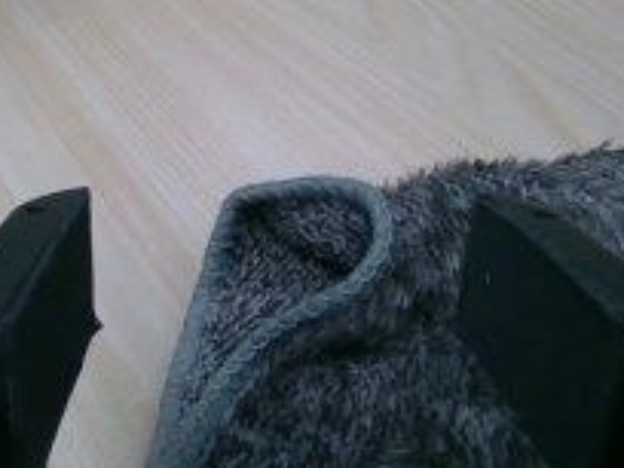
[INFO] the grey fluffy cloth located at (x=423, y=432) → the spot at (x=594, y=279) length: 0.053 m
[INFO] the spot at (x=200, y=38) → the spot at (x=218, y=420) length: 0.130 m
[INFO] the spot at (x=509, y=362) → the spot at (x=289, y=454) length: 0.044 m
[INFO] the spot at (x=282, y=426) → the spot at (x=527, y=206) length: 0.058 m
